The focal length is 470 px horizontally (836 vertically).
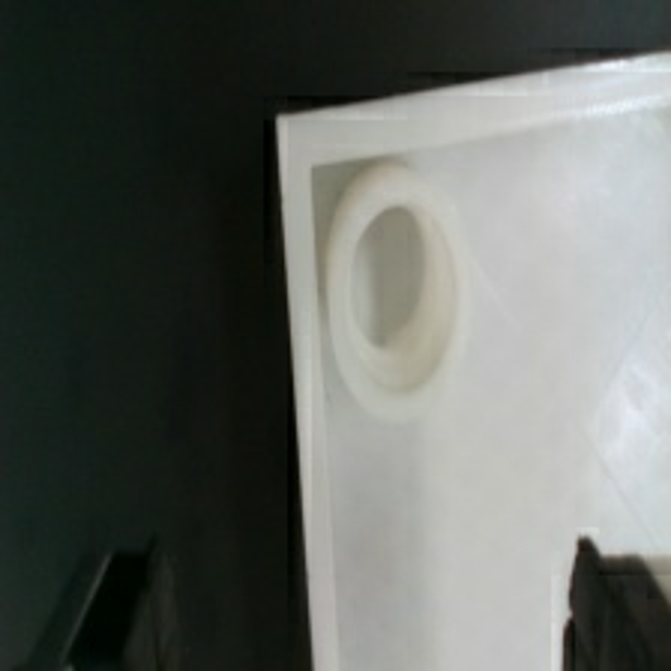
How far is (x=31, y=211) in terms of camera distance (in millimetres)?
127

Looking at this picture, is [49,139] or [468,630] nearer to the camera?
[49,139]

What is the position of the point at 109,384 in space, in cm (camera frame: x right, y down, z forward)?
(-6.5, 0.9, 13.5)

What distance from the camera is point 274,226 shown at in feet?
0.430

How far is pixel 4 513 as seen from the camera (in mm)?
138

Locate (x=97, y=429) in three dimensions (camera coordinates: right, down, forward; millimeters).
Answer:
(-70, 16, 136)

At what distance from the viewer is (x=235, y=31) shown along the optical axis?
0.124m

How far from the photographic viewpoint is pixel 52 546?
0.140 m

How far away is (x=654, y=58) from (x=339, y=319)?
0.097m

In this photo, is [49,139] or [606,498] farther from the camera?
[606,498]

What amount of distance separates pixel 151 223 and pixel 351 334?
58 millimetres

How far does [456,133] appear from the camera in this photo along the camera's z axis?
129 mm

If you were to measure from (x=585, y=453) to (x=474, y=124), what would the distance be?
0.067m

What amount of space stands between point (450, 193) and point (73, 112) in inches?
4.01

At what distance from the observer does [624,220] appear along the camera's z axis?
0.448ft

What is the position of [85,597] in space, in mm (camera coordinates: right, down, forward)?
(-39, 23, 73)

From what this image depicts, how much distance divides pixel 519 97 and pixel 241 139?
0.249ft

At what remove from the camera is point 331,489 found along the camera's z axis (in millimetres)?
143

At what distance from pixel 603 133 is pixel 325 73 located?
7.8 centimetres

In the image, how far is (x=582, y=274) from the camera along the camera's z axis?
0.452 ft
